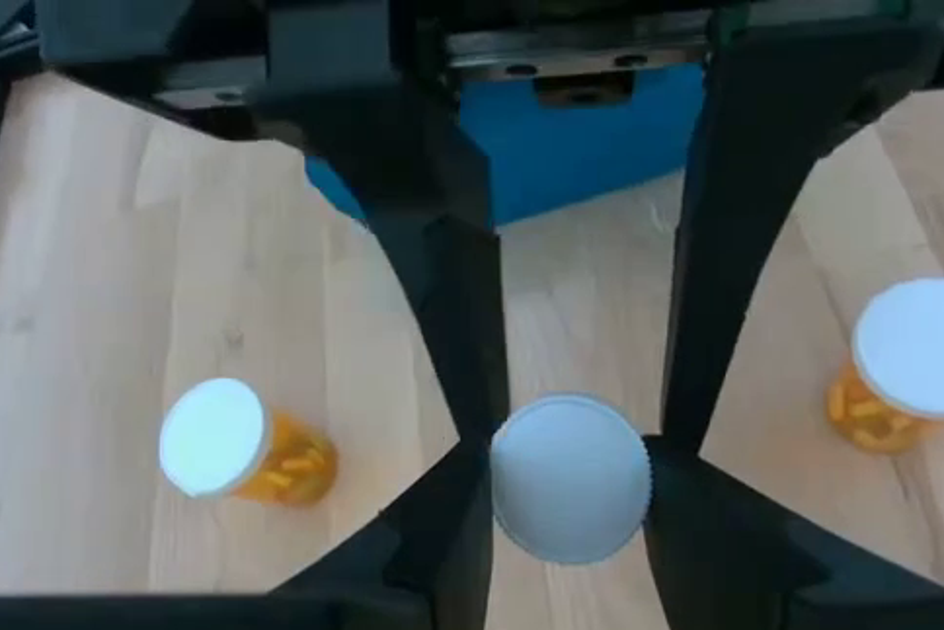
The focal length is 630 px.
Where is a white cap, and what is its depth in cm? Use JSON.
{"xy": [939, 338], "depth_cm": 19.2}
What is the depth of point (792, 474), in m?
0.25
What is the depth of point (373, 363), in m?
0.31
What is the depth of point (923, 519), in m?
0.23
